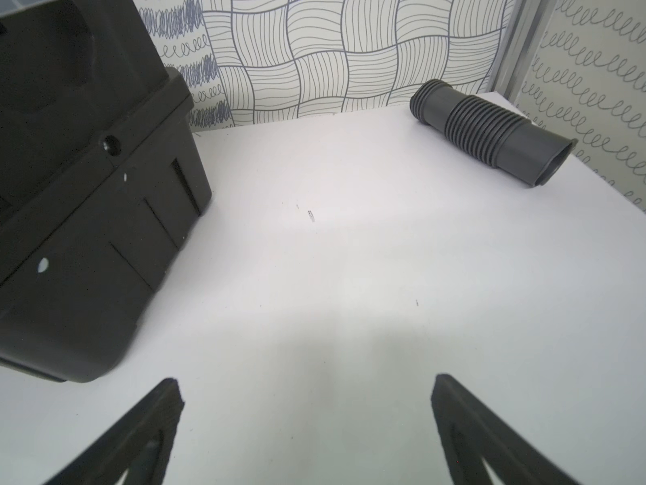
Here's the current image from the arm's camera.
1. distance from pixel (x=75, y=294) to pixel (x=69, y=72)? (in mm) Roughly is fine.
~112 mm
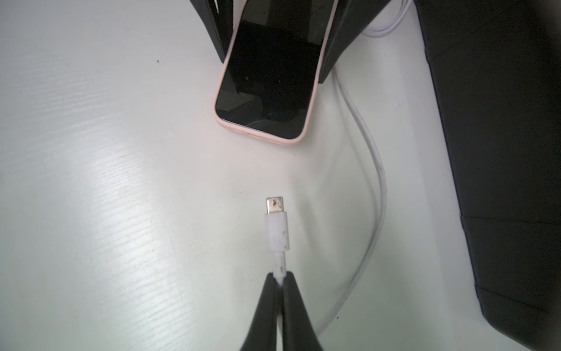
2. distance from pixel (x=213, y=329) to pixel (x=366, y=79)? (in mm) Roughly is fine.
~259 mm
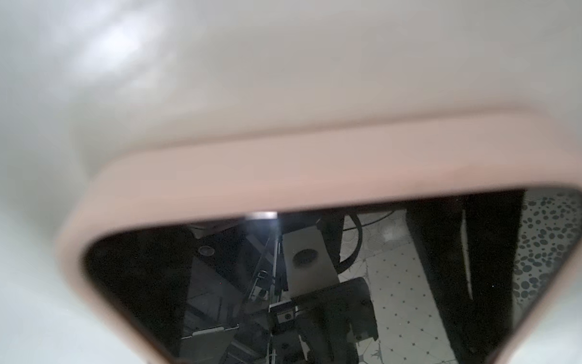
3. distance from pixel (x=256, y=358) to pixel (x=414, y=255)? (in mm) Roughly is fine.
~48 mm
